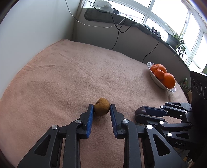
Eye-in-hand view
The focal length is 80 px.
Query: Tell me if the brown round fruit at (x=101, y=106) would slide into a 5 centimetres opening without touching the sides. Answer yes or no.
Result: yes
Query: For this image, determine the depth of the brown round fruit at (x=101, y=106).
Result: 11.5 centimetres
Query: Judging from the image, how far is the pink cloth at (x=64, y=80) from the white bowl at (x=155, y=80)?
Result: 29.3 centimetres
Query: Estimate the true distance between the plum at (x=140, y=111) and the brown round fruit at (x=101, y=106).
Result: 7.6 centimetres
